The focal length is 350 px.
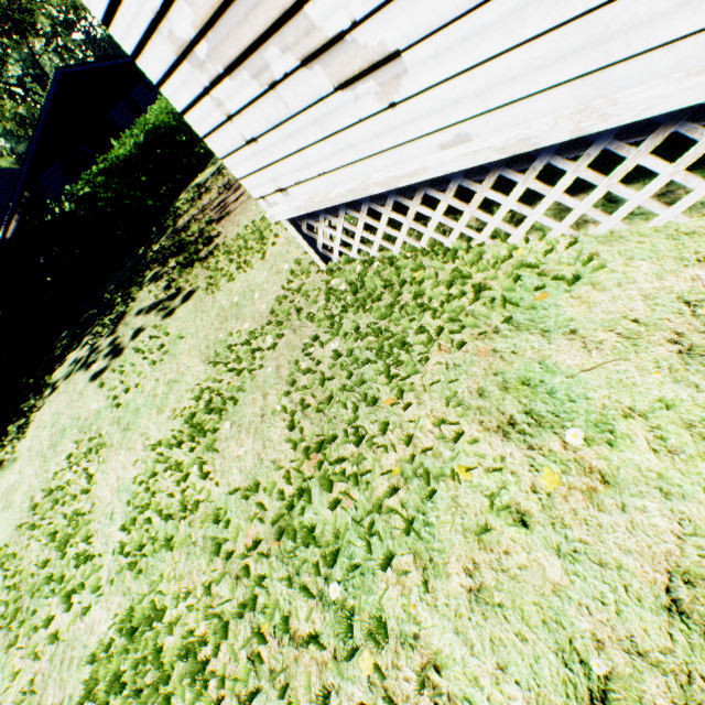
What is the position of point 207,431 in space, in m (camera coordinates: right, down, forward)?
(-1.48, 0.81, 3.61)

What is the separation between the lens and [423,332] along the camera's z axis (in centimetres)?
281

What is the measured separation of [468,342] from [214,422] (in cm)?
262

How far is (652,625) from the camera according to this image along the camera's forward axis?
1.36 metres

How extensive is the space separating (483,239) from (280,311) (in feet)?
8.23

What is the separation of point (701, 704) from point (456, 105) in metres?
2.90

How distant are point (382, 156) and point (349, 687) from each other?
127 inches

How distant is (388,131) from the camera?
97.0 inches

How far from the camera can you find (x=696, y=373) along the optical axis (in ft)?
5.67

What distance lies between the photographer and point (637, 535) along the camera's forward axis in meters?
1.52

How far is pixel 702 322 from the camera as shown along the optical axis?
1.85m

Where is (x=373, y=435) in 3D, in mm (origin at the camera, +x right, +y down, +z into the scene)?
(149, 578, 2449)

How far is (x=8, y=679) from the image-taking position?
3.36 metres

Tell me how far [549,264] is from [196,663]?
3.49 metres

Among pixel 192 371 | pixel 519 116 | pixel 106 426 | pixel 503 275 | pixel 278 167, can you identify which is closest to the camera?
pixel 519 116

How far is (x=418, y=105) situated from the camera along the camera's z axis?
7.29 ft

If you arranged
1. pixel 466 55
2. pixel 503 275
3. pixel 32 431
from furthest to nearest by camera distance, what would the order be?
pixel 32 431
pixel 503 275
pixel 466 55

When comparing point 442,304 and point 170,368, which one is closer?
point 442,304

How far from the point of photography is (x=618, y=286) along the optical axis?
2205mm

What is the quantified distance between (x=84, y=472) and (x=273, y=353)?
10.8 feet

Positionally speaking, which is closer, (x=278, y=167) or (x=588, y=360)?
(x=588, y=360)

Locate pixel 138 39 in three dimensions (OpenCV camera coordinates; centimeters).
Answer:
(-165, -241, 271)

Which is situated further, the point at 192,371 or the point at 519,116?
the point at 192,371
